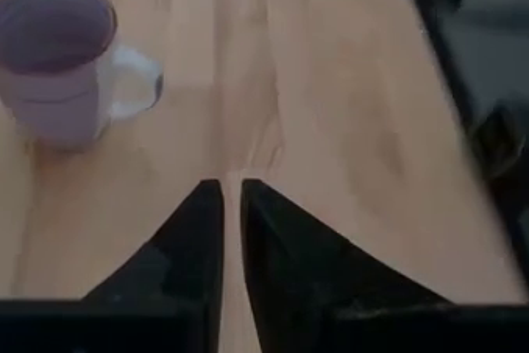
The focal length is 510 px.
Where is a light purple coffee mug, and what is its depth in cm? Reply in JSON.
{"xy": [47, 27], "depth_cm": 35.0}
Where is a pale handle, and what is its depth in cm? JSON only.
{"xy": [130, 58], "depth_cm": 32.5}
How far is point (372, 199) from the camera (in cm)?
37.0
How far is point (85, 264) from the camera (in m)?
0.329
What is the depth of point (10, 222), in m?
0.343
